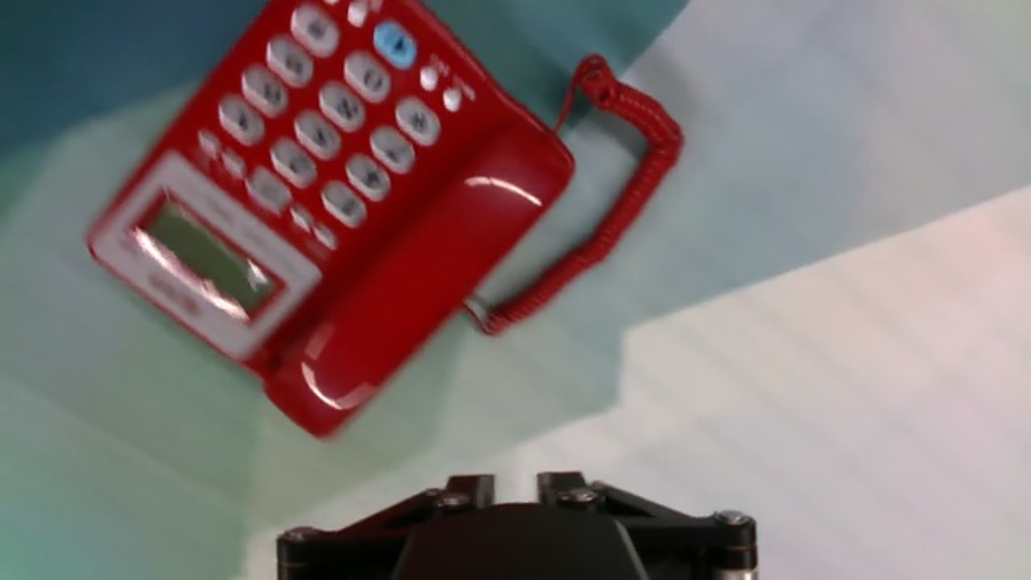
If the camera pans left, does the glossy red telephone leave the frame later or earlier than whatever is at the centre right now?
later
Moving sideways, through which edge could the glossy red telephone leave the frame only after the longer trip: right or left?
right
